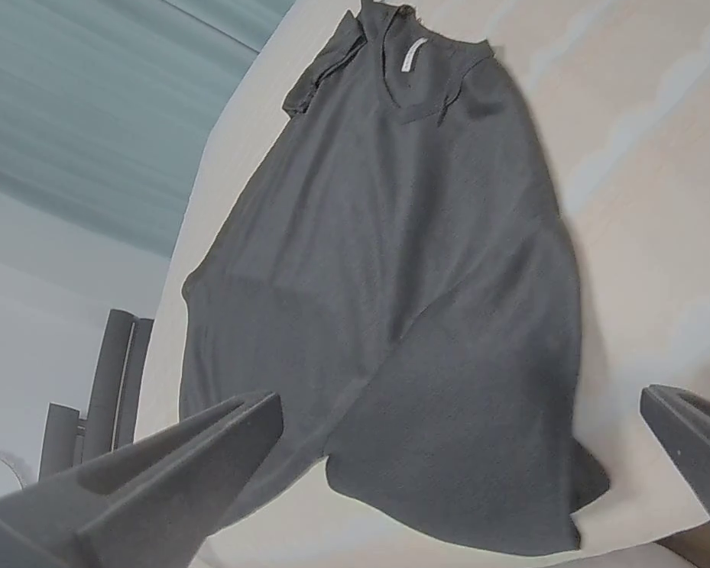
Is it the case that the surface at [481, 514] lies farther from the camera than the surface at [254, 73]? (Y/N) Answer: N.
Estimate how far the surface at [254, 73] lies from the surface at [591, 77] in the physical scene. Give it in metres. Answer: 1.228
What is the distance between the camera and the surface at [535, 150]? Give it in metres. Answer: 0.163
What distance separates the surface at [446, 159] from the camera? Give it in metres. Answer: 0.218
Which one is closer to the lens, the surface at [591, 77] or the surface at [164, 48], in this image? Answer: surface at [591, 77]
Distance of the surface at [684, 404] from the lens? Give it in metres. Answer: 0.069
